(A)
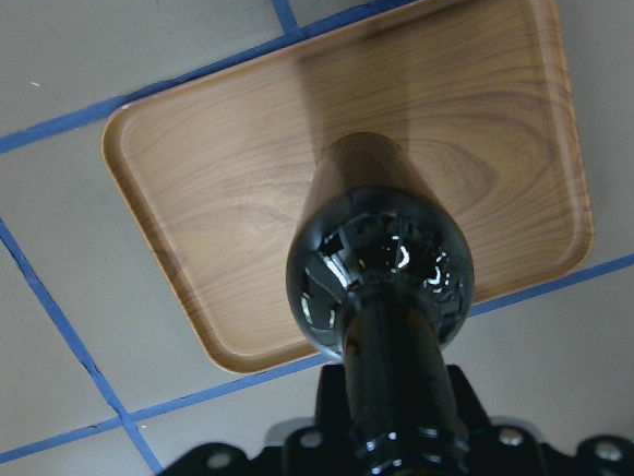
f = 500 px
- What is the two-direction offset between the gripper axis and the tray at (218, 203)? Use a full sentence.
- Getting the TCP in line with the tray at (218, 203) takes 10.7 centimeters left and 4.5 centimeters up.
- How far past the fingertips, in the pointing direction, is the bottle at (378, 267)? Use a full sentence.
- Measured along the approach axis, the fingertips are short of the bottle at (378, 267) by 1.7 centimeters.
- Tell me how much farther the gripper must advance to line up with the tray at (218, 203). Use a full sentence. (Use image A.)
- The axial distance from the jaws to the tray at (218, 203) is 20.2 centimeters.
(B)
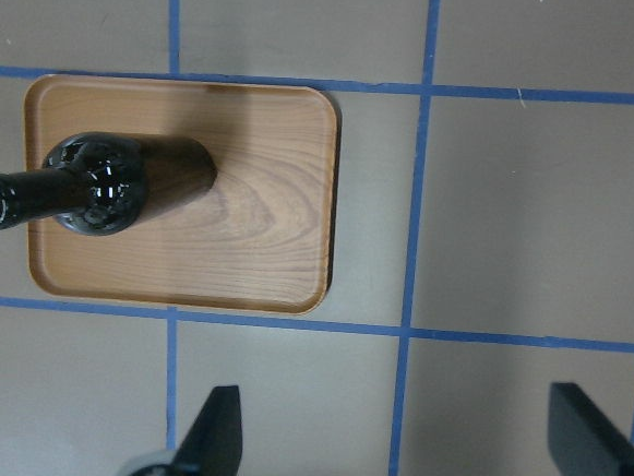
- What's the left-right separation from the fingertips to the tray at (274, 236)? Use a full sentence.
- Compared with the fingertips, the tray at (274, 236) sits off to the side by 9.0 centimeters left.
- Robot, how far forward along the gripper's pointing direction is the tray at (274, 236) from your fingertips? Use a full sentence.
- For the fingertips to be even with the tray at (274, 236), the arm must advance 34.1 centimeters.
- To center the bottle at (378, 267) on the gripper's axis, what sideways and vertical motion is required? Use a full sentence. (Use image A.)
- In the plane at right angles to the fingers, the tool must move to align with the bottle at (378, 267) by 0.3 centimeters left and 3.8 centimeters up.
